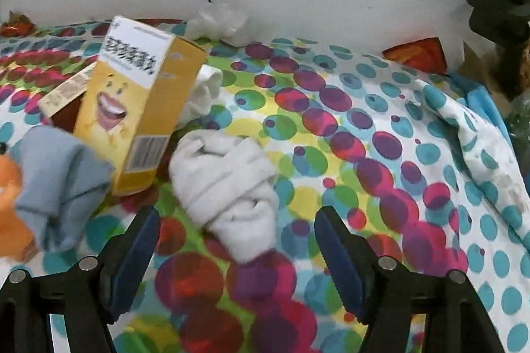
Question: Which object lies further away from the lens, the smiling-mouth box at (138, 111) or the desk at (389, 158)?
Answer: Probably the desk.

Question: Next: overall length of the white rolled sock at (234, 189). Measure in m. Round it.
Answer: Roughly 0.07 m.

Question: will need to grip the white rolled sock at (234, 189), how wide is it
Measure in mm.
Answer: About 48 mm across.

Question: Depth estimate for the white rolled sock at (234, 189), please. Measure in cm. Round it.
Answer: Roughly 12 cm.

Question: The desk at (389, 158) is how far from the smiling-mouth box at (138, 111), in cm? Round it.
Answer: Roughly 17 cm.

